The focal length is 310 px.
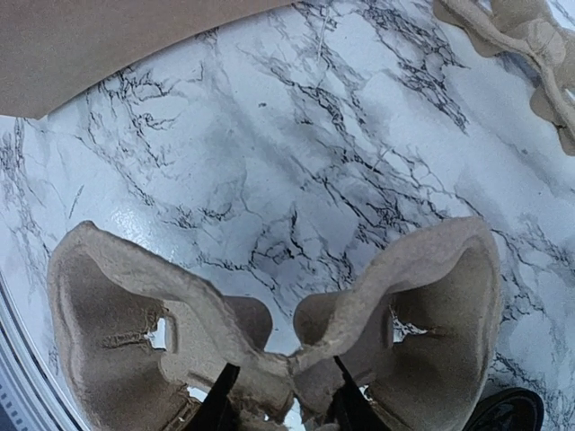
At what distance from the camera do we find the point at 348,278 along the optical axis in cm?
18.4

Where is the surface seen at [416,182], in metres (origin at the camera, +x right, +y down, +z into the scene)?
(0.088, -0.020, 0.186)

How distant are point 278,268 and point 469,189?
0.139m

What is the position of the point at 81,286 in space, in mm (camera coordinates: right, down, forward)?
(-70, 26, 92)

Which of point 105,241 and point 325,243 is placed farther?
point 325,243

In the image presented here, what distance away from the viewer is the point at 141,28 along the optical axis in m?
0.157

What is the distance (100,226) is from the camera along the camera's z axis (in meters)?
0.201

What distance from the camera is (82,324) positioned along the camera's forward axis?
0.095 meters

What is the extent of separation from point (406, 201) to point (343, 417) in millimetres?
151

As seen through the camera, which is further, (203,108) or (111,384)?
(203,108)

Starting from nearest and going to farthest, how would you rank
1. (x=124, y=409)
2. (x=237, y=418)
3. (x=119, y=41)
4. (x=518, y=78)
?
(x=237, y=418) < (x=124, y=409) < (x=119, y=41) < (x=518, y=78)

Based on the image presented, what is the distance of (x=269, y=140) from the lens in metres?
0.196

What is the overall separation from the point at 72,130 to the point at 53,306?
0.184 meters

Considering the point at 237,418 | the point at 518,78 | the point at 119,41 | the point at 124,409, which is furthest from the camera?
the point at 518,78

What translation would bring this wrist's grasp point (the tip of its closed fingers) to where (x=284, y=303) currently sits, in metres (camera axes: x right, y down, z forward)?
(0.002, 0.004, 0.092)

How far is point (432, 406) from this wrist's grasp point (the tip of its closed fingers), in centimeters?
6.7

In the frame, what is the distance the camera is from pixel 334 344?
68 mm

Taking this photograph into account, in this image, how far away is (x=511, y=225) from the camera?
7.00 inches

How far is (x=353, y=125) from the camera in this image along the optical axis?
7.60 inches

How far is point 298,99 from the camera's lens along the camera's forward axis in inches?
7.78

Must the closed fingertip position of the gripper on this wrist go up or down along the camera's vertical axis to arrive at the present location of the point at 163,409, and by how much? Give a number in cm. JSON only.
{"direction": "down", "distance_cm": 3.7}

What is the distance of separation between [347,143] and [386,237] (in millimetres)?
65

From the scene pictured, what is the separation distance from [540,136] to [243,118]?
0.232m

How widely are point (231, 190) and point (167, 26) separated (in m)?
0.118

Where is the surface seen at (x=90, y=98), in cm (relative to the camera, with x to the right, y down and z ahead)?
(-15.8, -9.5, 21.3)

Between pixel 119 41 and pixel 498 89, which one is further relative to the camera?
pixel 498 89

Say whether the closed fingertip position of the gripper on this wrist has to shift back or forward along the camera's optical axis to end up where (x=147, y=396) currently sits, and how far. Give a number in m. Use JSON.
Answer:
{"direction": "forward", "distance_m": 0.021}
